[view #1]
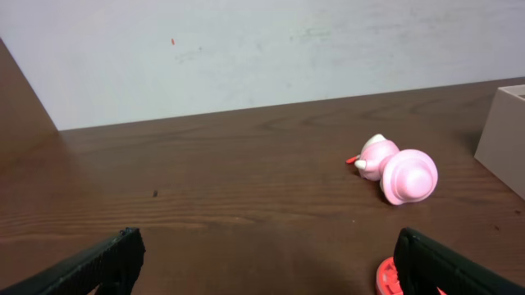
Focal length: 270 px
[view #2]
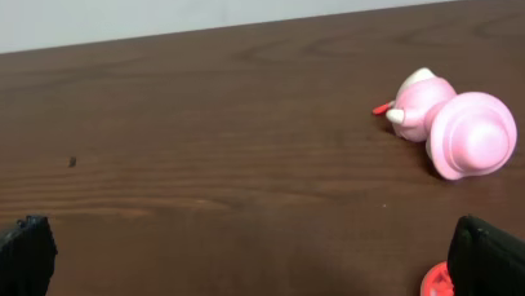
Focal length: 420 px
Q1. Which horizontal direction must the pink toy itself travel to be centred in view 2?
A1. left

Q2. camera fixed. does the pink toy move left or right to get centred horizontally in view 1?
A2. left

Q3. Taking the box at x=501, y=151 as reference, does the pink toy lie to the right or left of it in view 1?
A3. left

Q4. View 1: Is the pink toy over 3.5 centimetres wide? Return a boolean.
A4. true

